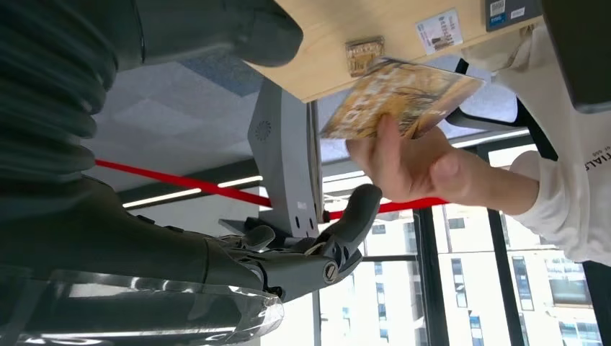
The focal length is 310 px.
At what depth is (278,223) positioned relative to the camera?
4.058 feet

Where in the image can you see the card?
(400, 97)
